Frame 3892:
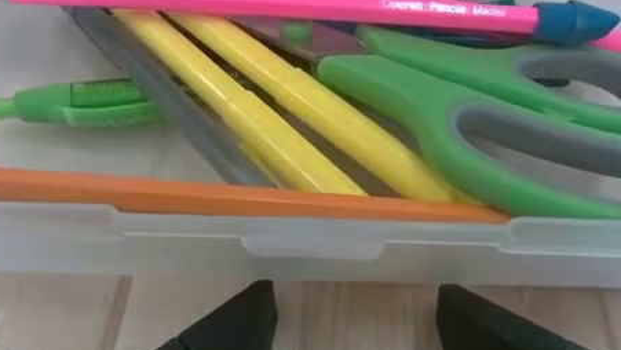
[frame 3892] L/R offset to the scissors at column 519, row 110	right: 3.5 cm
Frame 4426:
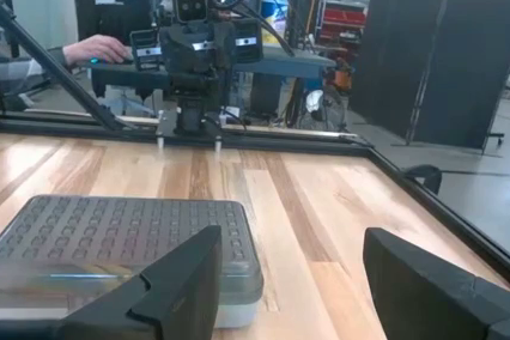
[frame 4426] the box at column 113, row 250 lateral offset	left: 12.3 cm
